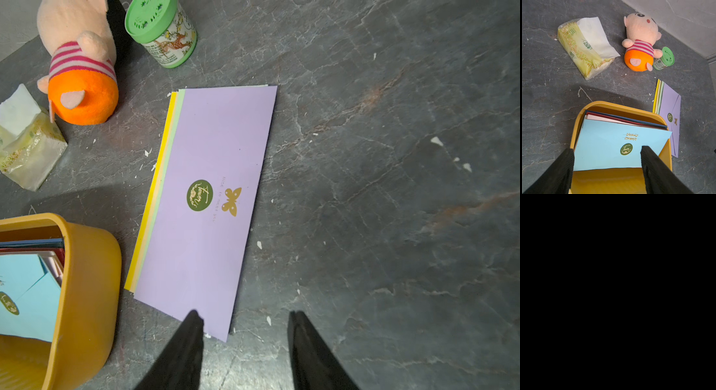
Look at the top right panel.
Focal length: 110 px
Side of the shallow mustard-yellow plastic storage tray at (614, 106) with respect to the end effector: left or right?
Right.
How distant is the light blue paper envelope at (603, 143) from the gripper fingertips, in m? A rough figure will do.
0.12 m.
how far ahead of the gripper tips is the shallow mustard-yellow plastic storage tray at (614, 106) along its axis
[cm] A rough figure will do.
13 cm.
